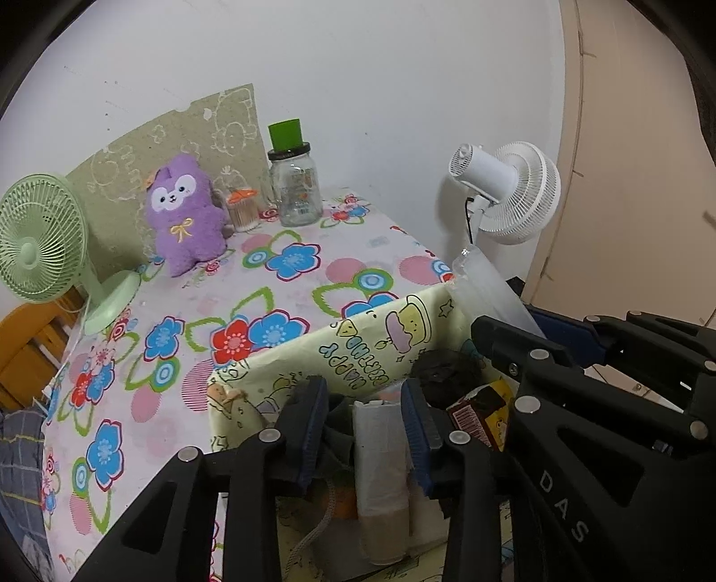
Looking through the camera, the spot at <161, 327> is about 31.7 centimetres away.
The distance between the camera and the spot at <597, 328> comes out to 8.5 centimetres.
The range offset of the spot at <592, 284> beyond the spot at <476, 189> is 27.1 centimetres.
Relative to the camera, the spot at <564, 228> is deeper than the spot at <348, 400> by 71.3 centimetres.
The real-world distance between the spot at <476, 189> and the spot at <597, 328> is approximately 59.0 centimetres.
Going straight from the spot at <161, 327> to the spot at <564, 228> covers 130.6 centimetres.
The camera sees the spot at <457, 286> at a depth of 14.0 centimetres.
The Euclidean distance from the spot at <348, 400> to the spot at <457, 286> measures 9.0 centimetres.
